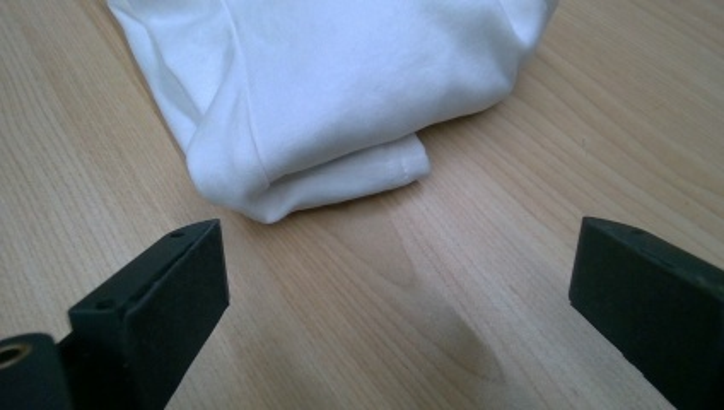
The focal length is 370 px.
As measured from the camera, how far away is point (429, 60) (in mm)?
124

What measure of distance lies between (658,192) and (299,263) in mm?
151

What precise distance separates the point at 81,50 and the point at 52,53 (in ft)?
0.04

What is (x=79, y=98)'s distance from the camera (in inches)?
6.05

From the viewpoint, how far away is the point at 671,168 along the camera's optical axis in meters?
0.16

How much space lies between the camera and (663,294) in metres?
0.07

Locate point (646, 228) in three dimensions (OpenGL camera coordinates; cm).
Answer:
(11.3, -0.9, -14.6)

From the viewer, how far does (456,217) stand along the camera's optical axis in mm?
141

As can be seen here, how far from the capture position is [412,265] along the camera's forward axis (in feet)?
0.43

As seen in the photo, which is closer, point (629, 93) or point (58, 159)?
point (58, 159)

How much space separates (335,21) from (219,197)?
70mm

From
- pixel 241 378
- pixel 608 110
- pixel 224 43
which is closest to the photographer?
pixel 241 378

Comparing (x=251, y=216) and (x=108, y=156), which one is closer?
(x=251, y=216)

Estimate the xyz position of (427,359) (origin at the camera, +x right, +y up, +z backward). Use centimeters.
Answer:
(2.1, -4.9, -11.7)

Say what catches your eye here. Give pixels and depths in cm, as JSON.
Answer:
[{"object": "cloth", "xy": [342, 94], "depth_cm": 11.6}]

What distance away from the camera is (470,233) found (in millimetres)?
139

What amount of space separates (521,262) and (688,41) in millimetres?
180

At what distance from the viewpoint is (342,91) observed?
0.12 m
